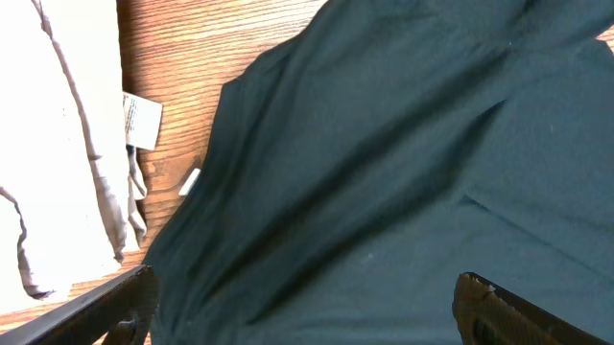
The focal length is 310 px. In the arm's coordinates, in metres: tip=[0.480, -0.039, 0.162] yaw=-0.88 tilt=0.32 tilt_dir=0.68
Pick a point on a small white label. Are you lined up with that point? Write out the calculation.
Small white label: pixel (141, 109)
Going straight down, the gripper lands at: (306, 187)
Offset right in the picture ~ -0.127 m
Offset up in the picture ~ 0.061 m
Picture right, in the arm's axes = (cos(yaw), sin(yaw)) = (cos(-0.88), sin(-0.88)) = (0.637, -0.771)
Picture up, in the arm's axes = (-sin(yaw), cos(yaw)) = (0.771, 0.637)
Move = offset right * picture right + offset up * picture up = -0.127 * (0.637, -0.771) + 0.061 * (0.771, 0.637) = (-0.034, 0.137) m
New position = tip + move = (0.480, -0.039) + (-0.034, 0.137) = (0.446, 0.098) m
Length of the move = sqrt((-0.034)**2 + 0.137**2) = 0.141 m
Lined up (within 0.02 m)? 0.141 >= 0.02, so no
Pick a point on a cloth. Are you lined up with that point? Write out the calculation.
Cloth: pixel (408, 169)
Going straight down, the gripper lands at: (306, 187)
Offset right in the picture ~ 0.084 m
Offset up in the picture ~ 0.016 m
Picture right, in the arm's axes = (cos(yaw), sin(yaw)) = (cos(-0.88), sin(-0.88)) = (0.637, -0.771)
Picture up, in the arm's axes = (-sin(yaw), cos(yaw)) = (0.771, 0.637)
Move = offset right * picture right + offset up * picture up = 0.084 * (0.637, -0.771) + 0.016 * (0.771, 0.637) = (0.066, -0.055) m
New position = tip + move = (0.480, -0.039) + (0.066, -0.055) = (0.546, -0.094) m
Length of the move = sqrt(0.066**2 + (-0.055)**2) = 0.086 m
Lined up (within 0.02 m)? 0.086 >= 0.02, so no
